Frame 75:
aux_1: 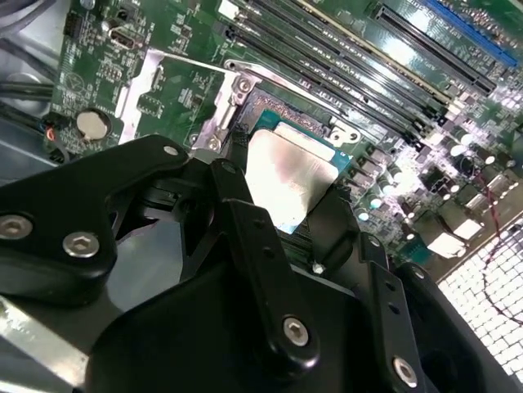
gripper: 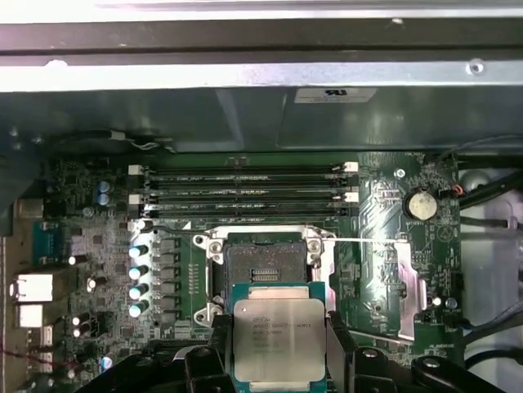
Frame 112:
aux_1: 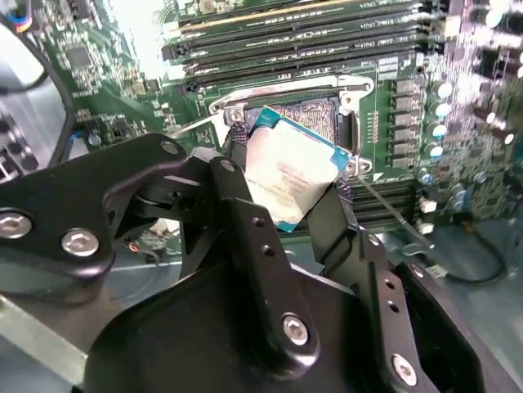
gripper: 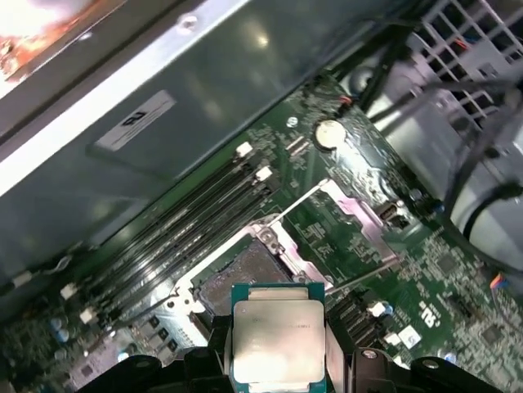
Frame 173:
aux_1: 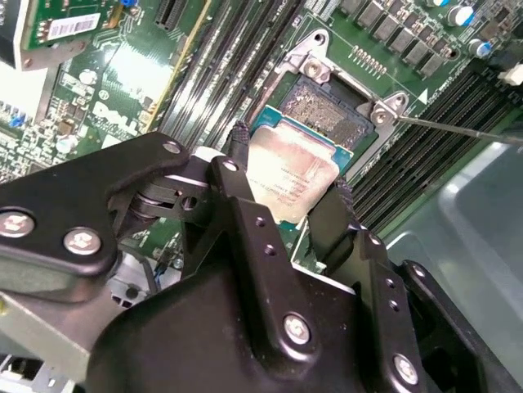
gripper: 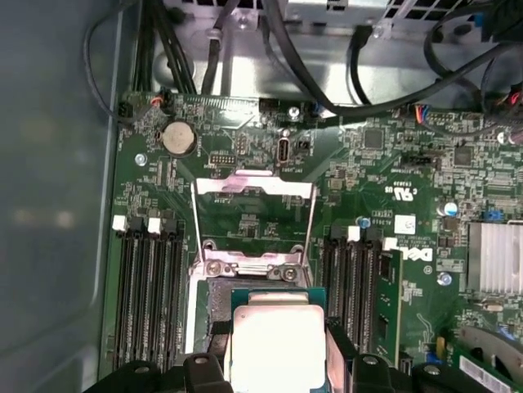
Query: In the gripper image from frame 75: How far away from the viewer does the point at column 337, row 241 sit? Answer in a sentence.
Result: The depth of the point at column 337, row 241 is 23.5 cm.
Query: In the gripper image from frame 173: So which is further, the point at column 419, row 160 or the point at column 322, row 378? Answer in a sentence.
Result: Out of the point at column 419, row 160 and the point at column 322, row 378, the one further from the camera is the point at column 419, row 160.
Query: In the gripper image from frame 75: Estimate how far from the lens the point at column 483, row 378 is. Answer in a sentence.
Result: Looking through the camera, the point at column 483, row 378 is about 24.5 cm away.
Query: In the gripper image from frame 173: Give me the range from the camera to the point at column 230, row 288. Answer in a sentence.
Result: The camera depth at the point at column 230, row 288 is 19.6 cm.
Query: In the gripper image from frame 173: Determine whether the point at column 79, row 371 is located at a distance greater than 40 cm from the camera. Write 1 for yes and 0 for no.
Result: 0
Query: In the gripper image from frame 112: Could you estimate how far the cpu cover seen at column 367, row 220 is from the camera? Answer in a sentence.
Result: The estimated depth of the cpu cover seen at column 367, row 220 from the camera is 22.8 cm.
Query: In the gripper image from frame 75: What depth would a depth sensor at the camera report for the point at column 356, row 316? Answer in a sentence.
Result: Judging by eye, the point at column 356, row 316 is 23.3 cm from the camera.
